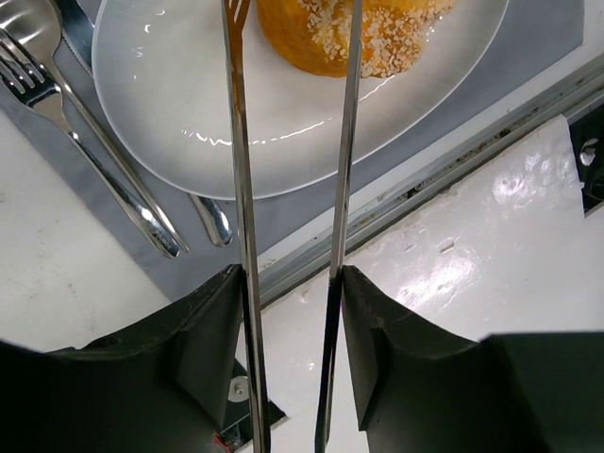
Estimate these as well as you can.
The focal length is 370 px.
Of the bread at pixel (302, 38) and the surface at (545, 268), the one nearer the lens is the bread at pixel (302, 38).
Of the pair the white plate at pixel (170, 113) and the surface at (511, 436), the one farther out is the white plate at pixel (170, 113).
From the viewpoint of this photo, the grey mat at pixel (538, 38) is 33.0 cm away.
The vector from the white plate at pixel (170, 113) to the grey mat at pixel (538, 38) has a length of 32.7 cm.
Of the surface at (455, 108) and the white table at pixel (57, 283), the shallower in depth is the white table at pixel (57, 283).
The distance from the camera to the surface at (318, 368) is 38.0 cm.
